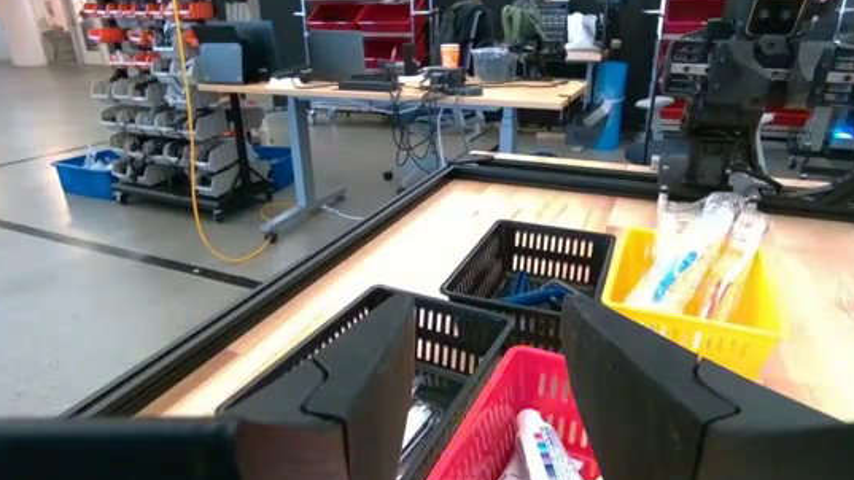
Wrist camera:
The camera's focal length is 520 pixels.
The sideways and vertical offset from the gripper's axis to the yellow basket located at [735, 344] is one hundred seventy-eight millimetres right and one hundred twenty-six millimetres down.
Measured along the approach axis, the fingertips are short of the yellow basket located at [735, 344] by one hundred ninety-two millimetres.
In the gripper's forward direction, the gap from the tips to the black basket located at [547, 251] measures three hundred sixty-three millimetres.
